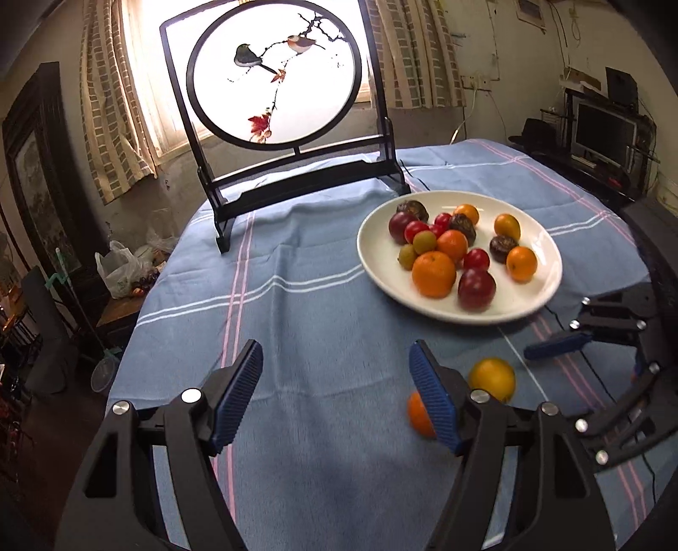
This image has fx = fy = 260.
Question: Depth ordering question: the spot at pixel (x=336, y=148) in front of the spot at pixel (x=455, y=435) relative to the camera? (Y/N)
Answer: N.

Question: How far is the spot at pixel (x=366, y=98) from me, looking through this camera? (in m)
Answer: 0.92 meters.

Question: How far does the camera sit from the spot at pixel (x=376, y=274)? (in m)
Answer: 0.27 meters.

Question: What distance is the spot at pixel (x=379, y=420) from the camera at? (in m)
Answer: 0.18 meters.

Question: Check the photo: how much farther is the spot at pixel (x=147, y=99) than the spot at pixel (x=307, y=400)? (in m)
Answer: 0.56 meters.

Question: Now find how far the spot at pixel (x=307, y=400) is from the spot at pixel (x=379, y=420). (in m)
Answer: 0.06 meters.

